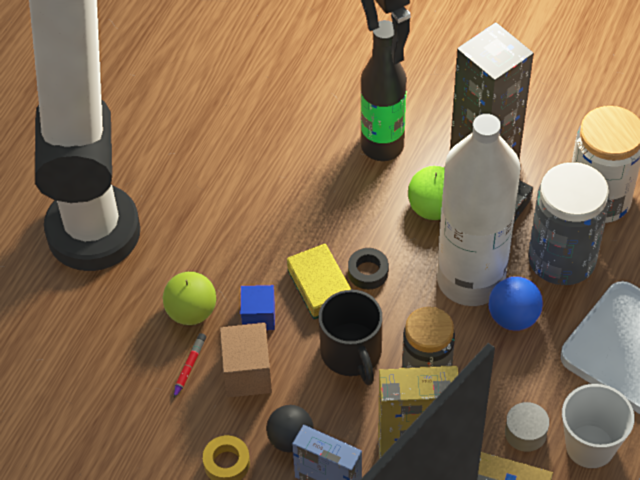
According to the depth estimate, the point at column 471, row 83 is 6.5 ft from the camera.
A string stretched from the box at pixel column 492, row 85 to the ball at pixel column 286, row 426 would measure 1.6 ft.
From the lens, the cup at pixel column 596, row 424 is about 6.2 ft away.
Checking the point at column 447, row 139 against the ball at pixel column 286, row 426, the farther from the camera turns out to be the point at column 447, row 139.
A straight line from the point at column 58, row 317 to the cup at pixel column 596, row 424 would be 2.3 ft long.
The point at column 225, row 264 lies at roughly 6.7 ft from the camera.
